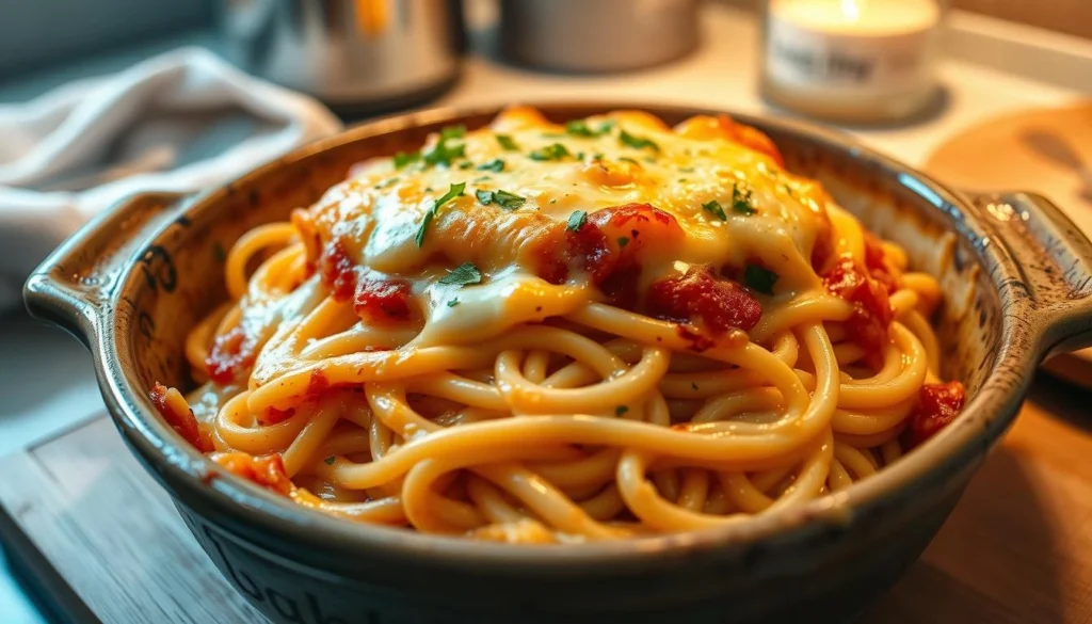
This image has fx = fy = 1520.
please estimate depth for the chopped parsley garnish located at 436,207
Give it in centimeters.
27.7 centimeters
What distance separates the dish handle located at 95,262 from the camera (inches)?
11.5 inches
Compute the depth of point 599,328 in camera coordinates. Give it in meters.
0.266 meters
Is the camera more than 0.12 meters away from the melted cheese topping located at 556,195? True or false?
True
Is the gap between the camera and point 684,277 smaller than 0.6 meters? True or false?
True
